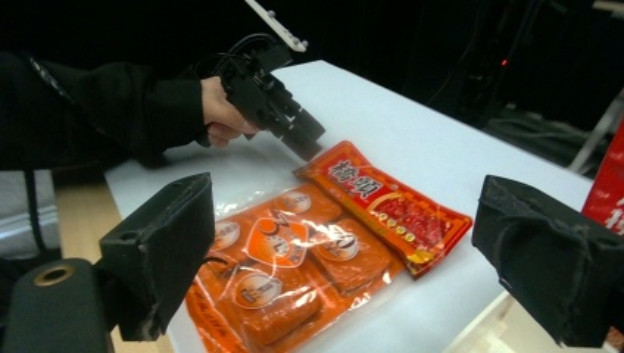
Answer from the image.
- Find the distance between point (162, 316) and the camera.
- 0.069 m
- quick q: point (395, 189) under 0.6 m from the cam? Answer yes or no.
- Yes
